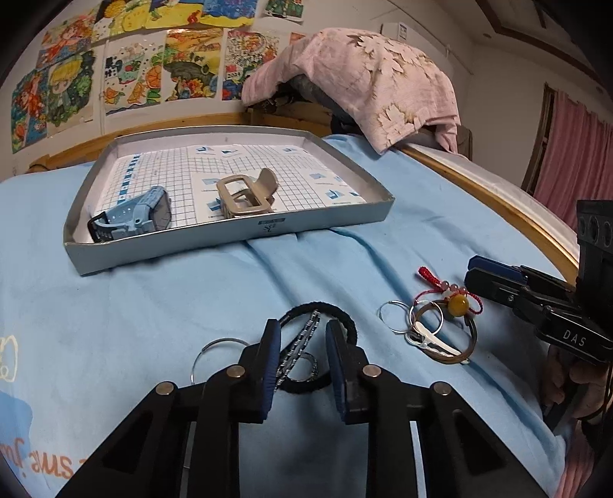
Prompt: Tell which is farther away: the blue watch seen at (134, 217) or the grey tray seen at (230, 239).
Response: grey tray

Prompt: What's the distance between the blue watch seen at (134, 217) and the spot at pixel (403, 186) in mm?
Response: 334

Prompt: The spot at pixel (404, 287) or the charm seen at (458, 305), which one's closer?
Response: charm seen at (458, 305)

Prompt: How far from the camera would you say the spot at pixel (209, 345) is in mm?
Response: 126

